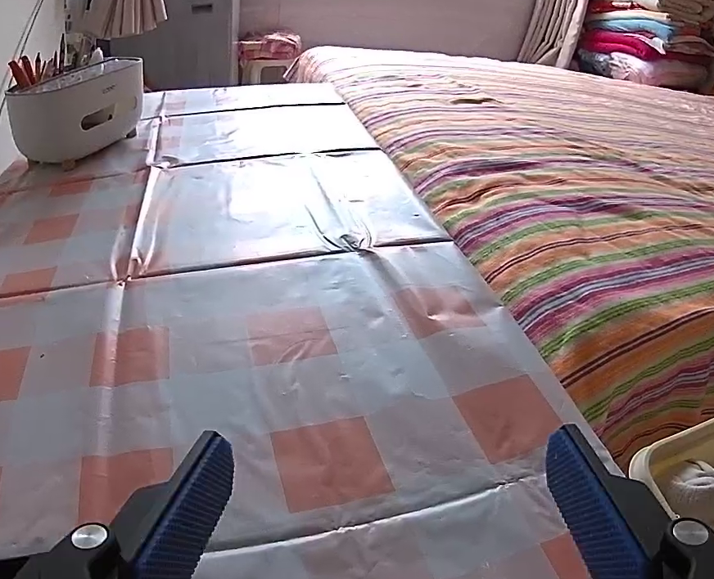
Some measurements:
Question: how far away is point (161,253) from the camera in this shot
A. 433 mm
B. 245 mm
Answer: A. 433 mm

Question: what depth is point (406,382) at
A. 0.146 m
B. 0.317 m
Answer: B. 0.317 m

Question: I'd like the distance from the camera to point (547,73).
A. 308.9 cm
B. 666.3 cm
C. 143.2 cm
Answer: C. 143.2 cm

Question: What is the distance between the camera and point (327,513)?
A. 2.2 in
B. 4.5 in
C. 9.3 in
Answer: C. 9.3 in

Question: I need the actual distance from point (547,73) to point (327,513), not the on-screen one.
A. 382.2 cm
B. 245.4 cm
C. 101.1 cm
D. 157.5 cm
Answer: D. 157.5 cm

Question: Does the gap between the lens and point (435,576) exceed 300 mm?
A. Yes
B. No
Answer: B. No

